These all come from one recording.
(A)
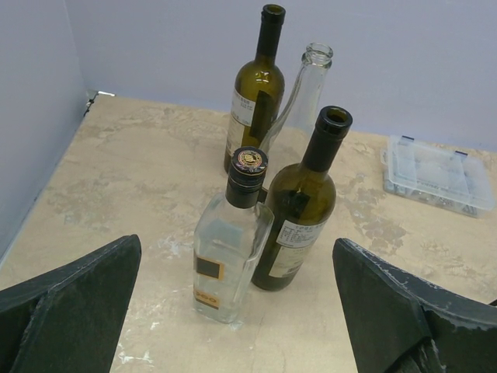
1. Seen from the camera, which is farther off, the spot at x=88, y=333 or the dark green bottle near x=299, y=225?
the dark green bottle near x=299, y=225
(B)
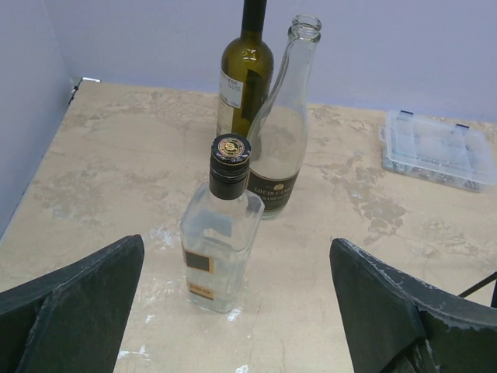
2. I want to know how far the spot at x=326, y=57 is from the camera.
about 65.7 centimeters
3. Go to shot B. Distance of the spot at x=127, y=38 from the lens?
about 63.4 centimeters
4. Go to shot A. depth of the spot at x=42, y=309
about 7.9 centimeters
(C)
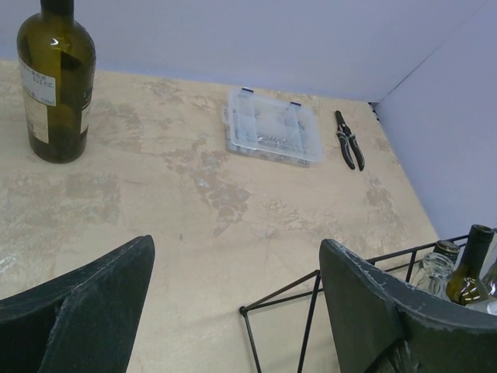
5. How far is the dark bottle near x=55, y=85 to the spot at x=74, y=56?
about 3.8 centimeters
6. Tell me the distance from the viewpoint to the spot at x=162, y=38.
about 59.9 centimeters
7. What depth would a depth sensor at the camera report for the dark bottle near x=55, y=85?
about 36.4 centimeters
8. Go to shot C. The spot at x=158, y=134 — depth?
about 59.2 centimeters
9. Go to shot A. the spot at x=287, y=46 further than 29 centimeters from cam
yes
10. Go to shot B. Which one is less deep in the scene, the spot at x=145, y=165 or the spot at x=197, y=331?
the spot at x=197, y=331
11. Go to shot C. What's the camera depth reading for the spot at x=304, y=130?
about 71.6 centimeters
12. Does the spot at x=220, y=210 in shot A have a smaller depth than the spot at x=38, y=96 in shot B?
yes
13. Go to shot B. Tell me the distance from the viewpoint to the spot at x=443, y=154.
about 63.7 centimeters
